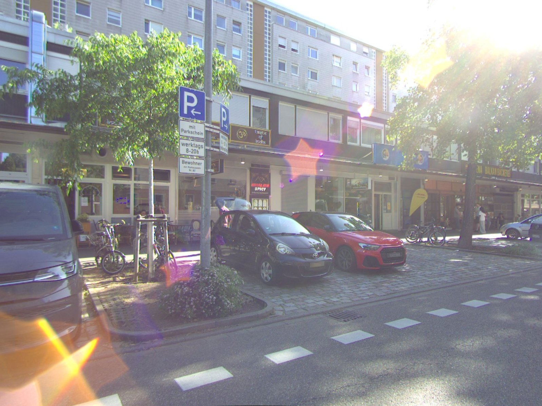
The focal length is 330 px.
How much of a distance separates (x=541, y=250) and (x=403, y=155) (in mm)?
6009

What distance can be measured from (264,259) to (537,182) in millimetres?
38154

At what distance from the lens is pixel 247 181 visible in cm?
1545

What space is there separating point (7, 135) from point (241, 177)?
349 inches

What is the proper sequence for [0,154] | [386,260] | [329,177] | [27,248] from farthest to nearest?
[329,177] → [0,154] → [386,260] → [27,248]

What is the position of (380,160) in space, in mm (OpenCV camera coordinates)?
(5647, -2095, 17439)

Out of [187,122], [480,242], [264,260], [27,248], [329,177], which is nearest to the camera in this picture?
[27,248]

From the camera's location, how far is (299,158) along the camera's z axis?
14.6 meters

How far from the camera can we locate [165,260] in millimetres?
6947

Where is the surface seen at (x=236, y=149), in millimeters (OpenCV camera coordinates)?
(-1323, -1973, 12837)

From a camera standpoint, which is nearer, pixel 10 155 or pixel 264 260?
pixel 264 260

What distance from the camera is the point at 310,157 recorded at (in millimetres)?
14887

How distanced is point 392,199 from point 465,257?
1126cm

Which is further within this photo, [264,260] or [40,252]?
[264,260]

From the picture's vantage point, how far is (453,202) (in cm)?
2488

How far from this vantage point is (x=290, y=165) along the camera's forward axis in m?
16.9

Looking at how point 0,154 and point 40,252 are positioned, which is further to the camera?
point 0,154

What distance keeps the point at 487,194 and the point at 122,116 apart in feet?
98.2

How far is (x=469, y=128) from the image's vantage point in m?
13.7

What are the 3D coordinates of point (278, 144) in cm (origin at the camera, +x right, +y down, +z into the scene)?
(38, -277, 1641)

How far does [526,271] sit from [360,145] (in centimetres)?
1230

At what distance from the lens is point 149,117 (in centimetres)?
678

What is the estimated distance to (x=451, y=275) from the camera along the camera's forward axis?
317 inches
